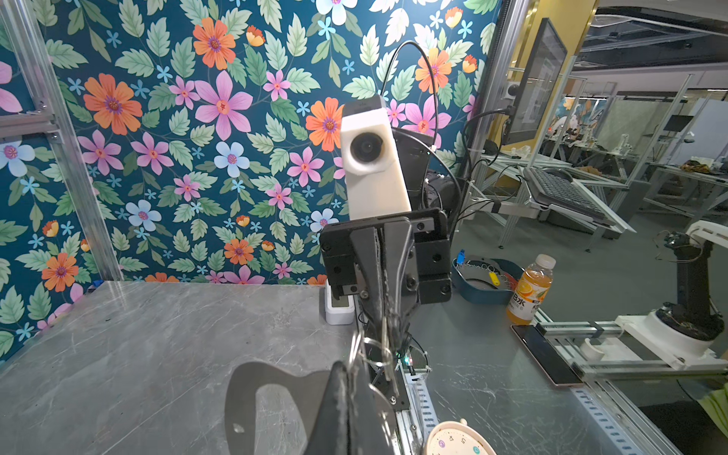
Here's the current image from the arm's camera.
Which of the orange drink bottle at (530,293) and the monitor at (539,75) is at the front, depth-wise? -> the monitor
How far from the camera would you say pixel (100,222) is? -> approximately 701mm
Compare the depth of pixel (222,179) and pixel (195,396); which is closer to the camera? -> pixel (195,396)
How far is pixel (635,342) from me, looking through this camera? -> approximately 712mm
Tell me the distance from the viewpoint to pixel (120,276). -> approximately 776mm
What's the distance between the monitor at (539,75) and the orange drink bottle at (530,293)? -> approximately 493mm
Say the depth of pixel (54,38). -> approximately 534mm
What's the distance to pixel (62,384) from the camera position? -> approximately 476mm
